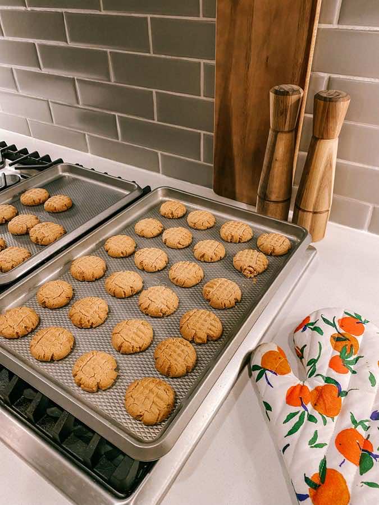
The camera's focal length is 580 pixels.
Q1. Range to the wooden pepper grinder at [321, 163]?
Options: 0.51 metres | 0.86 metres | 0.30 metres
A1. 0.86 metres

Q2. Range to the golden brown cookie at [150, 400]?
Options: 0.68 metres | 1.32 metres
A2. 0.68 metres

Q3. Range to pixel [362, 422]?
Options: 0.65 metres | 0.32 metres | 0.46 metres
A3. 0.65 metres

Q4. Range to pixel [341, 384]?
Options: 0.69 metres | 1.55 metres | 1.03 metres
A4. 0.69 metres

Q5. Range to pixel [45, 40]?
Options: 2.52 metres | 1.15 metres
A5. 1.15 metres

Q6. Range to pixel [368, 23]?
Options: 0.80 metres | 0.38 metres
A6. 0.80 metres

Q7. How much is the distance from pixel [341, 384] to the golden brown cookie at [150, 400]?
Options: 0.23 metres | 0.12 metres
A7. 0.23 metres

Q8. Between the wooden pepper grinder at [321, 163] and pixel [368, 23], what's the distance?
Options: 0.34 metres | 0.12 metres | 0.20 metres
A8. 0.20 metres

